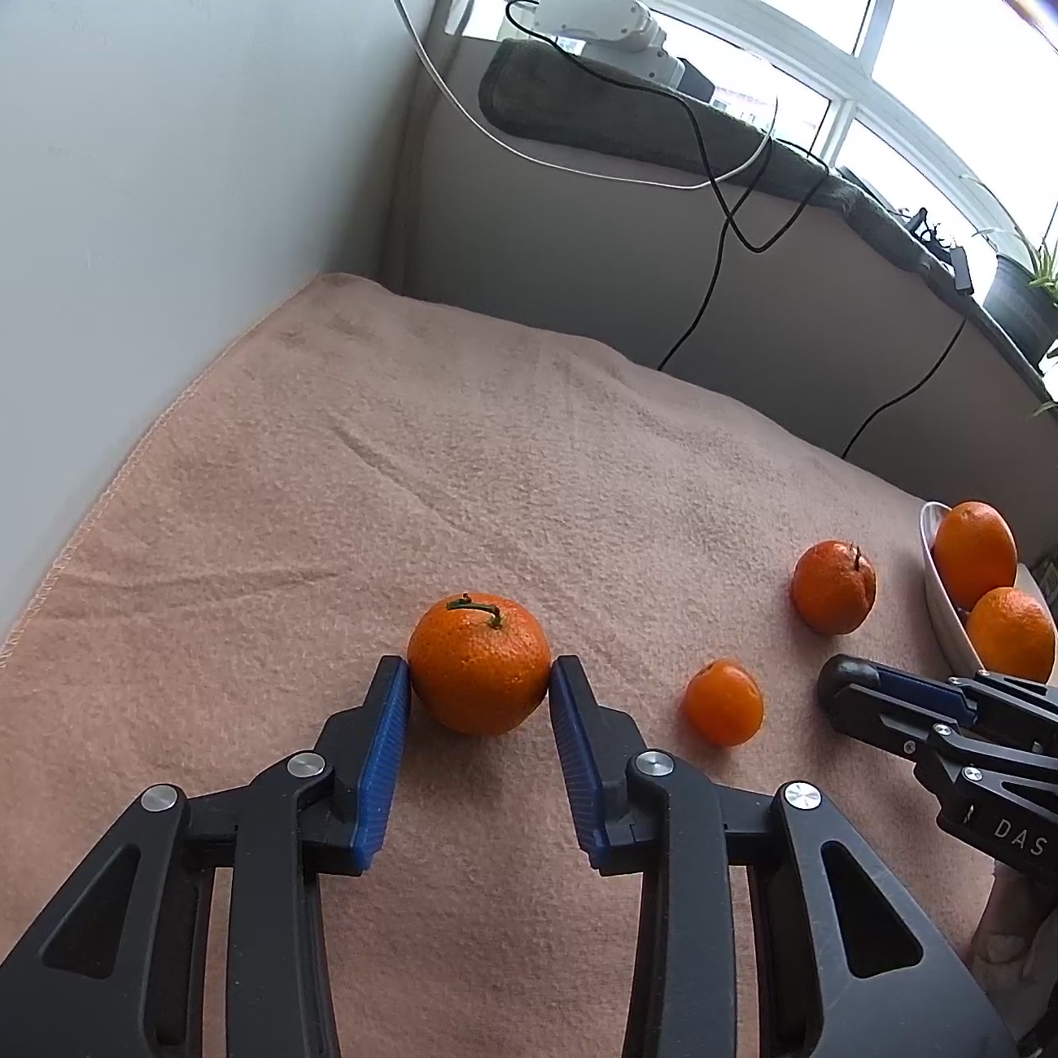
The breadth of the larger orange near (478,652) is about 3 cm.
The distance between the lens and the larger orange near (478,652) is 11 cm.
